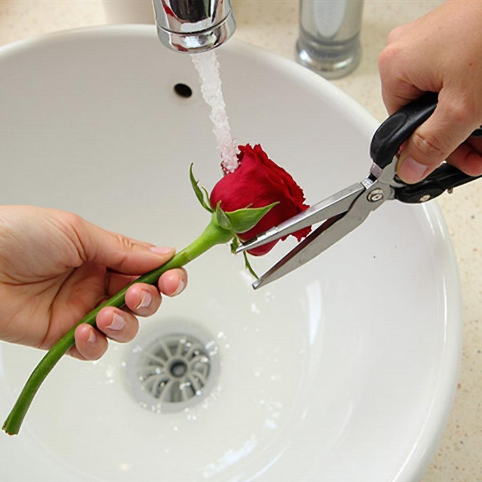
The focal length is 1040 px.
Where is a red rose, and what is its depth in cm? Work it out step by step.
Location: (260, 193)
Opposite edges: (237, 155), (299, 240)
Apparent size = sqrt((299 - 237)**2 + (240 - 155)**2) = 105 px
Physical size ~ 6.1 cm
Distance = focal length * physical size / apparent size = 1040 * 6.1 / 105 = 60.4 cm
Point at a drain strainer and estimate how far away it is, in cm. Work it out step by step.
Location: (172, 366)
Opposite edges: (135, 397), (210, 336)
Apparent size = sqrt((210 - 135)**2 + (397 - 336)**2) = 97 px
Physical size ~ 7.5 cm
Distance = focal length * physical size / apparent size = 1040 * 7.5 / 97 = 80.4 cm
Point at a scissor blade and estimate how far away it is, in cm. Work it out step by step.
Location: (308, 216)
Opposite edges: (236, 252), (364, 189)
Apparent size = sqrt((364 - 236)**2 + (252 - 189)**2) = 143 px
Physical size ~ 8.4 cm
Distance = focal length * physical size / apparent size = 1040 * 8.4 / 143 = 61.1 cm
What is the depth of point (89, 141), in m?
0.804
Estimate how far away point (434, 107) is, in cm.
58.0
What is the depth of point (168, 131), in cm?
80.5
